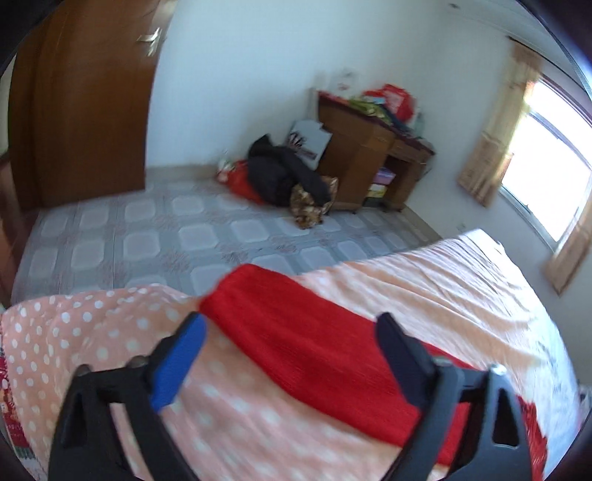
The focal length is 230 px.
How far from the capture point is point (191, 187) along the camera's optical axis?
4.256ft

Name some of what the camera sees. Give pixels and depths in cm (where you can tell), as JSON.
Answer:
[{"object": "polka-dot sheet", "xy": [93, 326]}, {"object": "wooden desk", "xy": [366, 163], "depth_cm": 134.1}, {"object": "wooden wardrobe", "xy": [85, 96]}]

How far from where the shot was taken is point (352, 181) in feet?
4.646

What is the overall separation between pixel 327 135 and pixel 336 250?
787 millimetres

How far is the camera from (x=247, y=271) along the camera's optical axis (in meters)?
0.186

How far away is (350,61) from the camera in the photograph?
4.025ft

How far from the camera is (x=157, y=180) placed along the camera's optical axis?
1231mm

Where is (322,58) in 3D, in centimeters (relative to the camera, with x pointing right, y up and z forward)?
(23.2, 135.2, 114.0)

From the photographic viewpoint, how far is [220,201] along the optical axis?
127.7cm

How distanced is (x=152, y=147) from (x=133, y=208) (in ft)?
1.341

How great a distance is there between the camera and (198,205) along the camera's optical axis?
1.187 m

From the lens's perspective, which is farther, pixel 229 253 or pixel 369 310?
pixel 229 253

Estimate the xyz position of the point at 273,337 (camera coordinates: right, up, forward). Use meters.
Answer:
(-0.011, -0.058, 0.147)

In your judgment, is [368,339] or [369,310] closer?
[368,339]

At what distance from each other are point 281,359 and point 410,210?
2329 millimetres

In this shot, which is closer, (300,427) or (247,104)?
(300,427)

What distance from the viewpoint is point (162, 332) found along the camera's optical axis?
0.447ft

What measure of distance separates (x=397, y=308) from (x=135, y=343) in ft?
0.799
